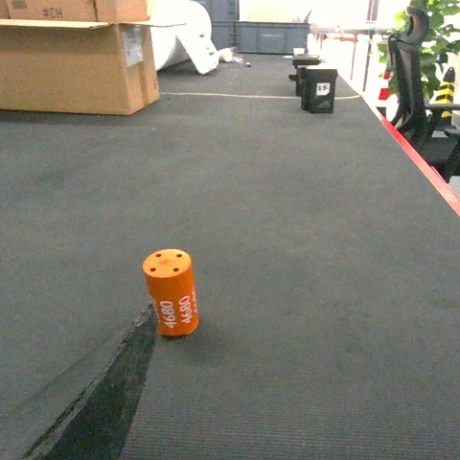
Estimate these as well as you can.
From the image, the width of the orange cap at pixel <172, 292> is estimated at 4.2 centimetres.
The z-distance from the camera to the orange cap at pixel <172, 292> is 35.1 centimetres.
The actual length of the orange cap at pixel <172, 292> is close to 8.6 centimetres.
